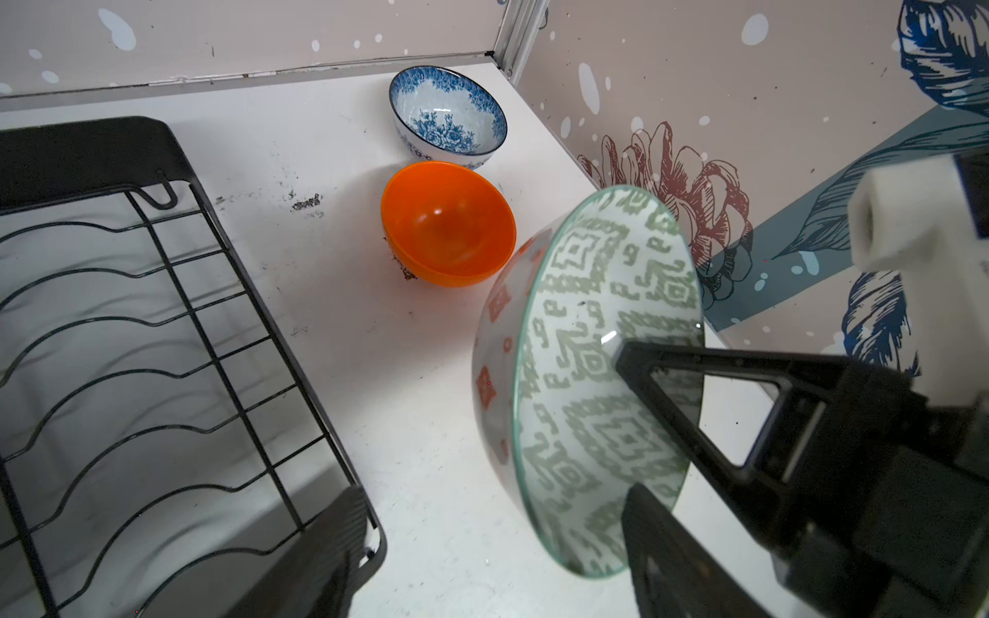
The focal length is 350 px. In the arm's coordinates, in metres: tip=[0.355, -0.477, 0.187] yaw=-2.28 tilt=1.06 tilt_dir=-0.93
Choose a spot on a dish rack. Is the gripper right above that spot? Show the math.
Dish rack: at (173, 458)
Spot straight below the gripper: (401, 516)
Error right in the image ≈ -0.135 m
Error up in the image ≈ 0.027 m
Image right, in the arm's axes = (cos(yaw), sin(yaw)) = (cos(-2.28), sin(-2.28)) = (-0.651, -0.759)
Image up, in the arm's axes = (-sin(yaw), cos(yaw)) = (0.759, -0.651)
Move = error right × image right + error up × image up = -0.135 × (-0.651, -0.759) + 0.027 × (0.759, -0.651) = (0.108, 0.085) m
New position = tip + move = (0.355, -0.477) + (0.108, 0.085) = (0.463, -0.392) m
Length of the move = √(0.108² + 0.085²) = 0.137 m
Lined up (within 0.02 m)? 0.137 ≥ 0.02, so no
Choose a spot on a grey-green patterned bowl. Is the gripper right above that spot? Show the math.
Grey-green patterned bowl: at (599, 281)
Spot straight below the gripper: (401, 516)
Error right in the image ≈ 0.057 m
Error up in the image ≈ 0.086 m
Image right, in the arm's axes = (cos(yaw), sin(yaw)) = (cos(-2.28), sin(-2.28)) = (-0.651, -0.759)
Image up, in the arm's axes = (-sin(yaw), cos(yaw)) = (0.759, -0.651)
Move = error right × image right + error up × image up = 0.057 × (-0.651, -0.759) + 0.086 × (0.759, -0.651) = (0.028, -0.099) m
New position = tip + move = (0.355, -0.477) + (0.028, -0.099) = (0.383, -0.576) m
Length of the move = √(0.028² + (-0.099)²) = 0.103 m
Lined up (within 0.02 m)? 0.103 ≥ 0.02, so no
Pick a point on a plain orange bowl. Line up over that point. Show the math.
Plain orange bowl: at (448, 220)
Spot straight below the gripper: (401, 516)
Error right in the image ≈ 0.009 m
Error up in the image ≈ 0.224 m
Image right, in the arm's axes = (cos(yaw), sin(yaw)) = (cos(-2.28), sin(-2.28)) = (-0.651, -0.759)
Image up, in the arm's axes = (-sin(yaw), cos(yaw)) = (0.759, -0.651)
Move = error right × image right + error up × image up = 0.009 × (-0.651, -0.759) + 0.224 × (0.759, -0.651) = (0.164, -0.153) m
New position = tip + move = (0.355, -0.477) + (0.164, -0.153) = (0.519, -0.630) m
Length of the move = √(0.164² + (-0.153)²) = 0.224 m
Lined up before moving (within 0.02 m)? 0.224 ≥ 0.02, so no
